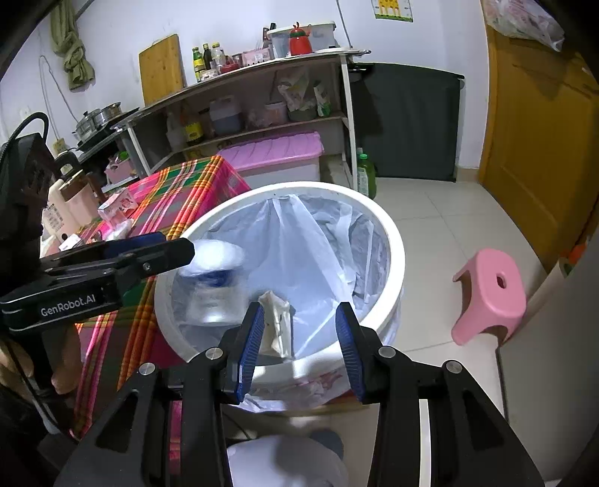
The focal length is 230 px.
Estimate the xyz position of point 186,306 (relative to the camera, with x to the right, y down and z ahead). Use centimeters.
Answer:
(-11.1, 5.4, 20.9)

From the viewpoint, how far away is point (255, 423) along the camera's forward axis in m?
0.495

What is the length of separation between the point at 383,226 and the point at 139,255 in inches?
7.75

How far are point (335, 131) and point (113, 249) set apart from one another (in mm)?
1307

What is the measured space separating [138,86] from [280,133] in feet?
3.371

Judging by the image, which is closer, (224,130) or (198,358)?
(198,358)

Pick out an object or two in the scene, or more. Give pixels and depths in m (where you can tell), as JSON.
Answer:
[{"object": "crumpled paper", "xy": [277, 322]}, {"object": "pink stool", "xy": [490, 296], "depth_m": 0.436}]

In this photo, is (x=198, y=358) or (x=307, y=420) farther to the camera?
(x=307, y=420)

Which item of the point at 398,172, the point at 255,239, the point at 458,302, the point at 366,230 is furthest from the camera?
the point at 398,172

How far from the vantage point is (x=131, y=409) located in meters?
0.048

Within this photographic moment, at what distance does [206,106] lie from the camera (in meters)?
1.027

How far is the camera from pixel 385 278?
18.5 cm

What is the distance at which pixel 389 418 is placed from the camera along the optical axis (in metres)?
0.048

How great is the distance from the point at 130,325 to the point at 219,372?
0.178 metres

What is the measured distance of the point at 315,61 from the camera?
66.1cm

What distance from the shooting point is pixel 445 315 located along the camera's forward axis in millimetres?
614

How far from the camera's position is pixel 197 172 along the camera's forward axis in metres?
0.416

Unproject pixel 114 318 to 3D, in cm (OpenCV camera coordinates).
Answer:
(-20.2, 7.3, 18.7)
